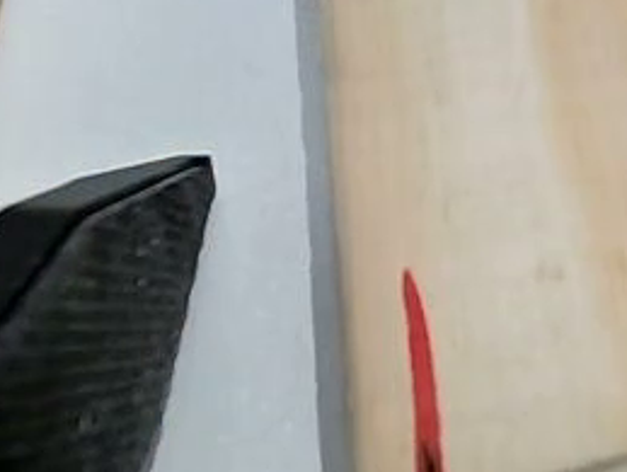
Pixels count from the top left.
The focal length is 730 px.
Query: What distance separates the leg seen at x=499, y=44 from the camera? Don't use digits.
Result: Three inches
Query: Estimate the distance between the camera and the spot at x=567, y=27. Don't use digits.
Result: Three inches
Query: The spot at x=255, y=458 is how far from the camera? Don't use digits.
Result: Four inches
